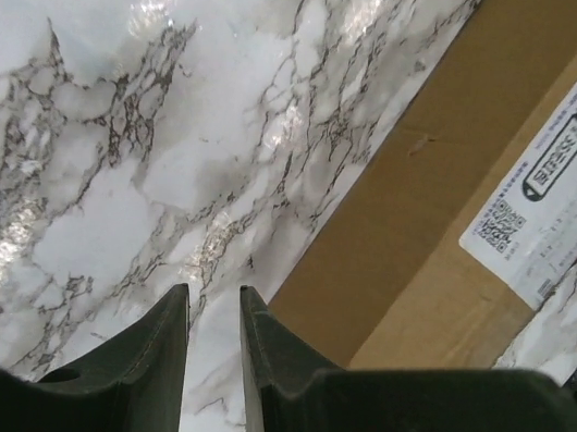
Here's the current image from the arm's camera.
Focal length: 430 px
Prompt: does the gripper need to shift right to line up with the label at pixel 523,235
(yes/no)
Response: Yes.

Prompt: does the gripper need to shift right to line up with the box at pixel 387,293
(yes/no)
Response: Yes.

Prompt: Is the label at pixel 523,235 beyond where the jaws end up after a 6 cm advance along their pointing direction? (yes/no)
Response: No.

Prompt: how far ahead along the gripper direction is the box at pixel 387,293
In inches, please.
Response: 0.5

